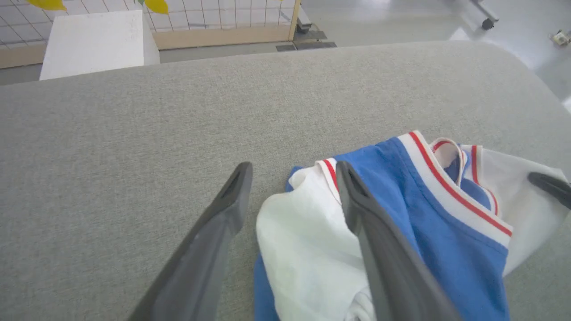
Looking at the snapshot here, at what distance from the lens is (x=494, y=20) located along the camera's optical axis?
1.118m

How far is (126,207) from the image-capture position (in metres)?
0.167

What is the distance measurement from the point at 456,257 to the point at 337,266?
0.087 meters

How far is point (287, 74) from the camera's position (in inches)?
10.69

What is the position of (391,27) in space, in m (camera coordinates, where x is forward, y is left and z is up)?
(1.002, -0.502, 0.582)

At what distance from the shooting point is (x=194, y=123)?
214 mm

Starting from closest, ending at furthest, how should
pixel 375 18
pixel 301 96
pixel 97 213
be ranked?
pixel 97 213 < pixel 301 96 < pixel 375 18

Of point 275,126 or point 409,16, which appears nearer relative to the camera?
point 275,126

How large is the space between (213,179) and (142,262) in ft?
0.257

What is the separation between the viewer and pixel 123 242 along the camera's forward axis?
0.156m

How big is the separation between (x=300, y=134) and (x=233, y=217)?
0.153 meters

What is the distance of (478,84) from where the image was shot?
0.330 metres

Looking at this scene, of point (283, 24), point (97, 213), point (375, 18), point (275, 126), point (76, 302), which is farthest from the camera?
point (375, 18)

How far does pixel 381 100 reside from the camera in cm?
27.0

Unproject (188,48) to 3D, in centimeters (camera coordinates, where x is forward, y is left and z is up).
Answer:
(74.9, 33.2, 35.9)

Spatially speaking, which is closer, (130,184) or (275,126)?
(130,184)

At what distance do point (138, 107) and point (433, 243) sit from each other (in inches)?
11.19

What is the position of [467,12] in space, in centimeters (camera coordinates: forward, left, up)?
(119.9, -106.1, 80.9)

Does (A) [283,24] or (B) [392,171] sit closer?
(B) [392,171]

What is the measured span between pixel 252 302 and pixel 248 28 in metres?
0.805

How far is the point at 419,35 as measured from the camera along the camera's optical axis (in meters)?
1.009

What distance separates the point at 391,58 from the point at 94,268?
41.5 centimetres

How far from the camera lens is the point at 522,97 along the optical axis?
339 mm
